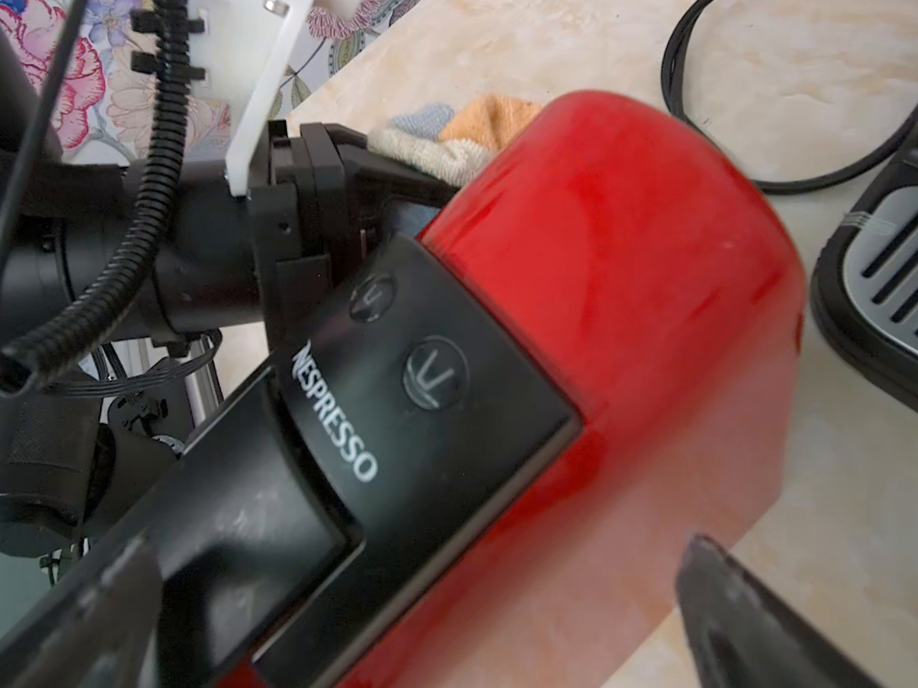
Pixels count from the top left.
Question: How much should the hand move in the plane perpendicular to the gripper's axis to point right at the cloth near column 448, row 144?
Answer: 9 millimeters to the right and 45 millimeters up in the gripper's frame.

Question: Along the approach direction, how far is the cloth near column 448, row 144 past the fingertips?
Answer: About 118 millimeters.

